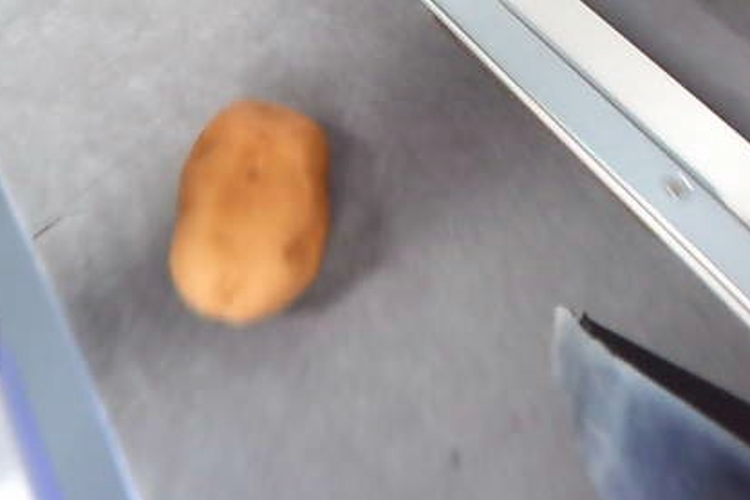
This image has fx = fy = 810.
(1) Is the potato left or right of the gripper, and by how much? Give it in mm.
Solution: left by 15 millimetres
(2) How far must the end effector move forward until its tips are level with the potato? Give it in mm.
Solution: 158 millimetres
